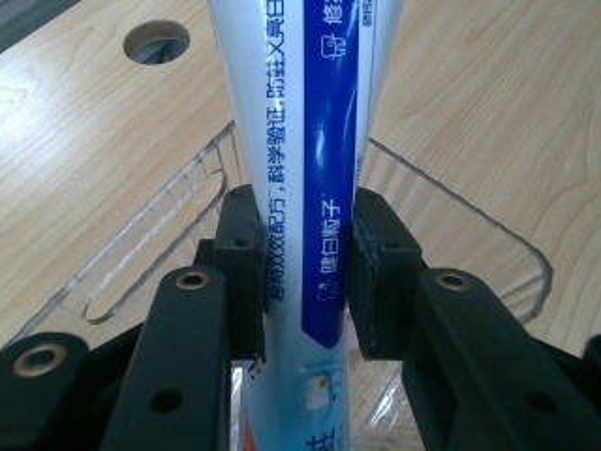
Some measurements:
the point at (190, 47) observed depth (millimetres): 290
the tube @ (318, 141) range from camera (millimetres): 85
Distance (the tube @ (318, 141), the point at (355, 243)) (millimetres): 23
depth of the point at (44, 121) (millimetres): 254
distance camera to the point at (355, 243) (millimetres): 90
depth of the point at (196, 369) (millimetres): 55
